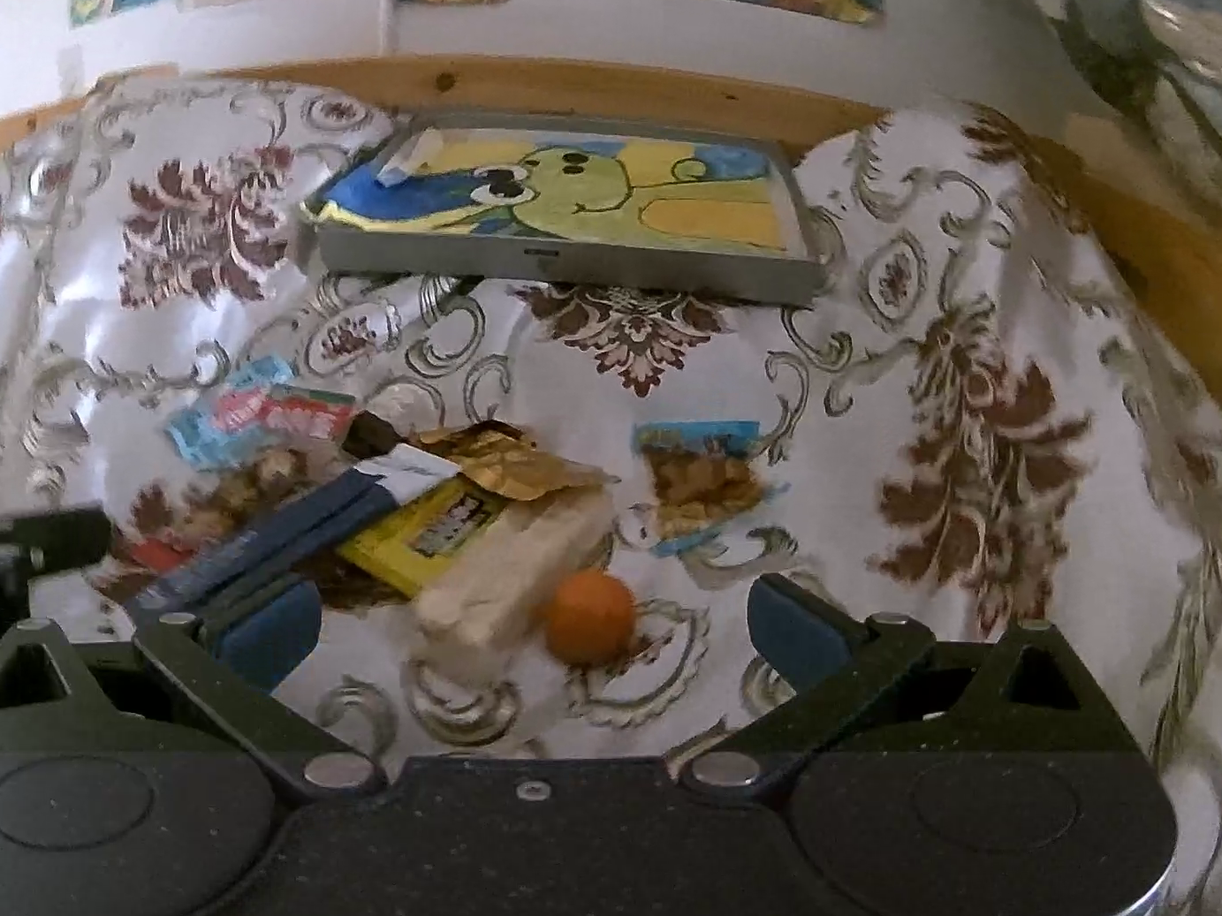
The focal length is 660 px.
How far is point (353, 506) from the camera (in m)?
0.29
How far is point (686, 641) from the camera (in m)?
0.23
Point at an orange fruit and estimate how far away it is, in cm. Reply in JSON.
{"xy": [588, 619], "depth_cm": 24.4}
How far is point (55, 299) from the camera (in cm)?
35.6
